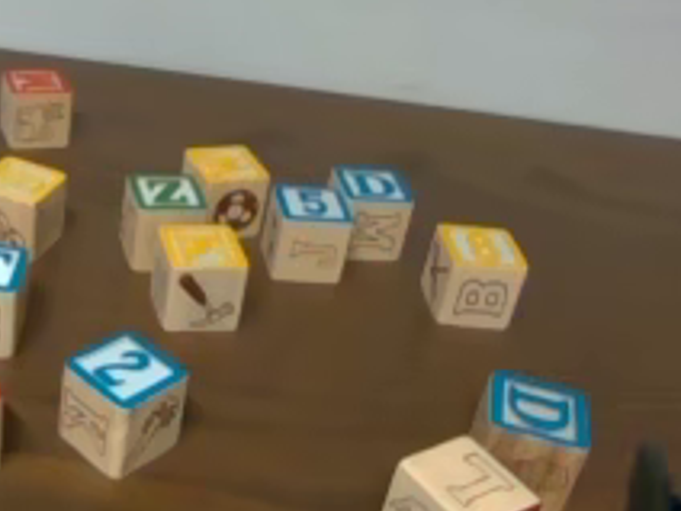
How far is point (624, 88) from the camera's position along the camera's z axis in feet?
2.129

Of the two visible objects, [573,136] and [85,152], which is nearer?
[85,152]

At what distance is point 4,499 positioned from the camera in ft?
1.022

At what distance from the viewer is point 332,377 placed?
0.400 m

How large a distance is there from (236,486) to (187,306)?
0.270ft

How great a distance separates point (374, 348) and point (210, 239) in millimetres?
77

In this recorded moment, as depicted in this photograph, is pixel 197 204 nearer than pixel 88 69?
Yes

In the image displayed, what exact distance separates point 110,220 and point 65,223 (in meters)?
0.021

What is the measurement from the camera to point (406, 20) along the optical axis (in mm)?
613

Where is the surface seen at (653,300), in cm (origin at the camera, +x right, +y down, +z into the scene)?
(13.2, 1.9, 50.1)

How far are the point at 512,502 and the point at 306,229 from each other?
0.154 meters

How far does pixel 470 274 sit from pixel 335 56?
232 mm

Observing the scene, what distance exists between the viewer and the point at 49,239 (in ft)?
1.399

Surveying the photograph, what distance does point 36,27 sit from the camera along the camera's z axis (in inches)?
23.35

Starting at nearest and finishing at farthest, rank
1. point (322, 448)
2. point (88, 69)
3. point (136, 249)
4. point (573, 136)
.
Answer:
point (322, 448)
point (136, 249)
point (88, 69)
point (573, 136)

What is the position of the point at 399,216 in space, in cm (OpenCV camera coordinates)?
(2.3, -1.7, 46.5)

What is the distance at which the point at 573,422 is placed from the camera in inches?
14.18

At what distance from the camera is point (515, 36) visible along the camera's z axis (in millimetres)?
625

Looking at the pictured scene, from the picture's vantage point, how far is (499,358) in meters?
0.435

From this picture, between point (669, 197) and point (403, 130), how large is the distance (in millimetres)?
140

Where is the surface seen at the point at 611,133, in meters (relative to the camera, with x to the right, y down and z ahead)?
(0.152, -0.071, 0.656)

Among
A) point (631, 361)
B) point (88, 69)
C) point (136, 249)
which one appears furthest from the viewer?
point (88, 69)

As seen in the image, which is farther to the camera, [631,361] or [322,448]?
[631,361]
